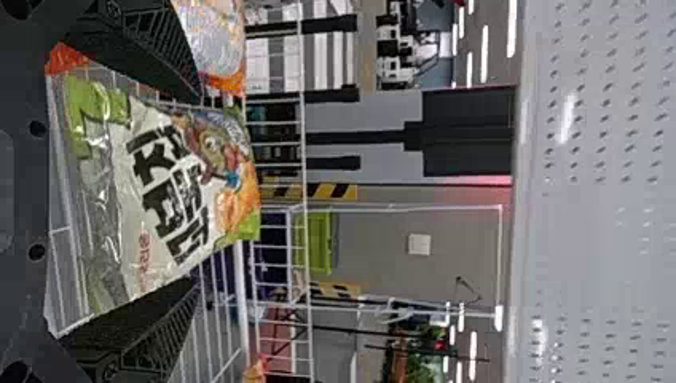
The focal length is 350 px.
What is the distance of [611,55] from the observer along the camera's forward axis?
34.5 centimetres

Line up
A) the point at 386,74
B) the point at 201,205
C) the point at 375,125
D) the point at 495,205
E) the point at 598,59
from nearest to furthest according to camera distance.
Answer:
the point at 201,205 < the point at 598,59 < the point at 495,205 < the point at 375,125 < the point at 386,74

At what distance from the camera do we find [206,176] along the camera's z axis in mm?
287

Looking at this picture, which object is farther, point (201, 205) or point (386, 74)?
point (386, 74)

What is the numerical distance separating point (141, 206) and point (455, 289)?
2.04 m

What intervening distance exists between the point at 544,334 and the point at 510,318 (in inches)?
1.62

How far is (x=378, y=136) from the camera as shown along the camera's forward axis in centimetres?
128.9

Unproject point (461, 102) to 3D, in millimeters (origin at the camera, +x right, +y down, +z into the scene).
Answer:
(474, -335, 1323)

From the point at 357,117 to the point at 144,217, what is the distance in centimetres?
202.6

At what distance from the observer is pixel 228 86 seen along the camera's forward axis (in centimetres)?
37.9

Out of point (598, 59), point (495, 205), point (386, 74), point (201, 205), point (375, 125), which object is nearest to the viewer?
point (201, 205)

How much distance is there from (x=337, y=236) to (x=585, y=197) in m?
1.72

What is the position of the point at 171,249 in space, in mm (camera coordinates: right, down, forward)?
(-125, 45, 259)

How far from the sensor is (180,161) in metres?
0.26

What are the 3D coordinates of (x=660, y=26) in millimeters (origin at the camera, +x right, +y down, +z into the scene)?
(312, -158, 332)

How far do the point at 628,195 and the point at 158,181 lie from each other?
0.45 metres

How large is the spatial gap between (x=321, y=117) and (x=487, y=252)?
51.06 inches

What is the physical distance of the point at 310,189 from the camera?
2.09 metres

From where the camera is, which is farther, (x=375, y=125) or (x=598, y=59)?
(x=375, y=125)

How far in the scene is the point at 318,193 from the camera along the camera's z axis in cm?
205.9

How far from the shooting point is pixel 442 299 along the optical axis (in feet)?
6.68

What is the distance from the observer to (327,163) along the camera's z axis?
164.7cm

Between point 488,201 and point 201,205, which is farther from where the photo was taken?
point 488,201
